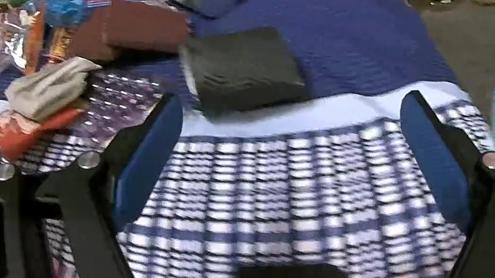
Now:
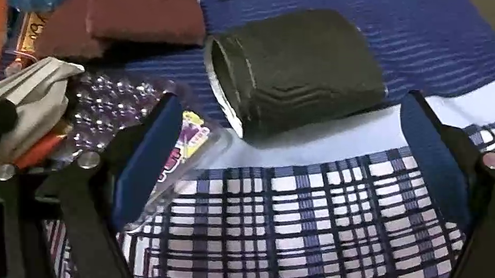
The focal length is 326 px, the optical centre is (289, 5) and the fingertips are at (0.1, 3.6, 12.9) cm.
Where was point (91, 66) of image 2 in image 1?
[105, 66]
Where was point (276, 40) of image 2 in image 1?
[222, 46]
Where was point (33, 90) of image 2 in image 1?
[60, 77]
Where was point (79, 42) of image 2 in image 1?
[97, 49]
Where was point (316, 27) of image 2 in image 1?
[253, 38]
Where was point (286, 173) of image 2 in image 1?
[229, 141]
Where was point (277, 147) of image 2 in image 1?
[227, 123]
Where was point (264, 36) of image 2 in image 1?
[215, 43]
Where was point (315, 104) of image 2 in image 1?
[248, 91]
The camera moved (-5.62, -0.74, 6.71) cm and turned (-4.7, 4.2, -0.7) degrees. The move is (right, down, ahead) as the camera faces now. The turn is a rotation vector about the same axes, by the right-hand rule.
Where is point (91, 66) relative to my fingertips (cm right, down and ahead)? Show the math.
Match in image 1: (105, 66)
Lens distortion: too large to triangulate
Depth ≈ 19.1 cm
Right of the camera ≈ -13.6 cm
Down from the camera ≈ 4.2 cm
Offset = (right, down, depth) − fingertips = (-13.6, 4.2, 19.1) − (0.1, 3.6, 12.9) = (-13.7, 0.6, 6.2) cm
Between the fingers? no
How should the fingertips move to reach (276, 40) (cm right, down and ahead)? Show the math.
Match in image 1: (222, 46)
Lens distortion: small
Without the rotation = (222, 46) rotated by (4.7, -4.2, 0.7) degrees = (197, 19)
Shift in x = 197 − 276 = -79 px
Pixels from centre = 197 − 289 = -92 px
Depth = (focal length × move right − pixels from centre × move ahead) / shift = (326 × (-5.62) − (-92) × 6.71) / (-79) = (-1832.12 − (-617.32)) / (-79) = -1214.8 / (-79) = 15.4 cm
Right of the camera = (x − centre x) × depth / focal length = (276 − 289) × 15.4 / 326 = -0.6 cm
Down from the camera = (y − centre y) × depth / focal length = (40 − 5) × 15.4 / 326 = 1.7 cm
Offset = (right, down, depth) − fingertips = (-0.6, 1.7, 15.4) − (0.1, 3.6, 12.9) = (-0.7, -1.9, 2.5) cm
Between the fingers? no
